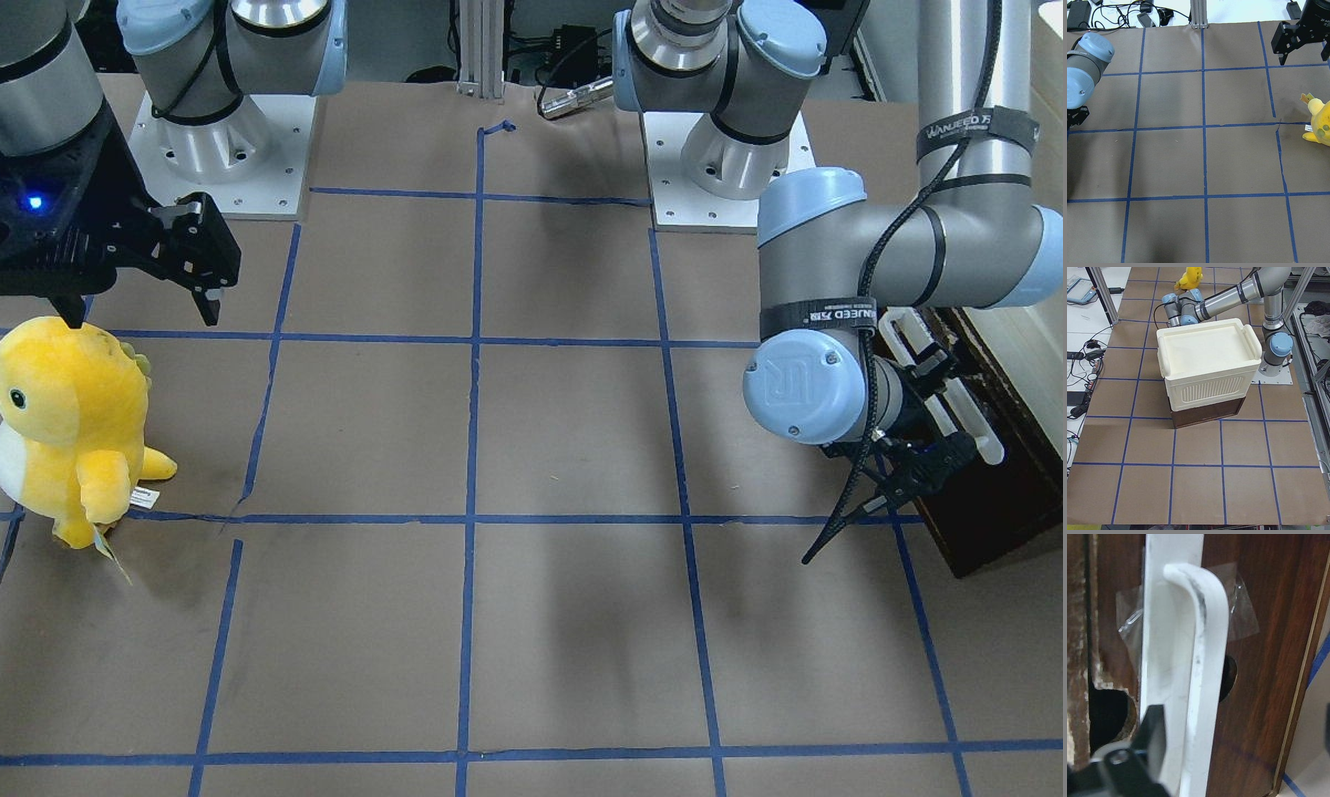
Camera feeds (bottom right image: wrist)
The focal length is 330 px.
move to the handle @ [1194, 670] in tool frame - left 22 millimeters, up 26 millimeters and back 14 millimeters
